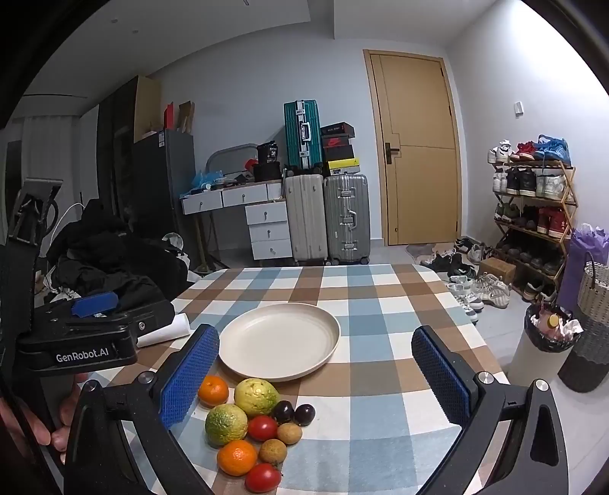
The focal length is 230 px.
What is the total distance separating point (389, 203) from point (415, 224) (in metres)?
0.507

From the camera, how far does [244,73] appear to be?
2.352 meters

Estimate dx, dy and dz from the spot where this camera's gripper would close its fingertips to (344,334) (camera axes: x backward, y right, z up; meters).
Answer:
(-0.309, 0.055, -0.100)

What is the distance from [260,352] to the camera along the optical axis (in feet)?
1.300

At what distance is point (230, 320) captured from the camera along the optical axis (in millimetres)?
516

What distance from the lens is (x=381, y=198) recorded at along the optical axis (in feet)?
9.763

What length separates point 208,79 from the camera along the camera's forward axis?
2.353m

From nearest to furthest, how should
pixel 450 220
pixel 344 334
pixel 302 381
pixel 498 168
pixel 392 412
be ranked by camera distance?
1. pixel 392 412
2. pixel 302 381
3. pixel 344 334
4. pixel 498 168
5. pixel 450 220

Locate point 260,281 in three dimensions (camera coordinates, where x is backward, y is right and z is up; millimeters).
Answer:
(-723, -175, -57)

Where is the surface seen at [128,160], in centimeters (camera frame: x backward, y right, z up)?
(-209.4, -243.8, 134.4)

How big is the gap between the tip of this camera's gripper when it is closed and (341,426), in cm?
20.8

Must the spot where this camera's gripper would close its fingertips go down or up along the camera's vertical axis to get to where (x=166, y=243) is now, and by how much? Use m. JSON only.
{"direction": "up", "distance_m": 0.160}

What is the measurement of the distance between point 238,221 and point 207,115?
1.667m

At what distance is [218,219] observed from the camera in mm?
2930

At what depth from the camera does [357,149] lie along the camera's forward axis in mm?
2764

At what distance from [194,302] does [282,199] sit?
1800 mm

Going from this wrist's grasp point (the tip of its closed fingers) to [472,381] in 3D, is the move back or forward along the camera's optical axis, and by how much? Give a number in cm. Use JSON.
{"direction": "back", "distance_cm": 6.4}

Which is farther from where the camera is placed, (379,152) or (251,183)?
(379,152)

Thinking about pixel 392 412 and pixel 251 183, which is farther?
pixel 251 183

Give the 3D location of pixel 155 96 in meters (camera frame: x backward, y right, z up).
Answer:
(-2.210, -2.435, 2.532)

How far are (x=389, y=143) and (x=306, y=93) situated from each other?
1300mm

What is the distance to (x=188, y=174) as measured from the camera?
2.588m

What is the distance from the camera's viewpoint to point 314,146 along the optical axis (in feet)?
6.889

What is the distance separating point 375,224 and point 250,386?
3.059m

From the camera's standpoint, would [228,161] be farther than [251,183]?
Yes

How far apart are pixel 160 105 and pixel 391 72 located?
3499 mm

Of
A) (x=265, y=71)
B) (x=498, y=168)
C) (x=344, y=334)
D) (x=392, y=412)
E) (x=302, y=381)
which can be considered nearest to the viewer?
(x=392, y=412)
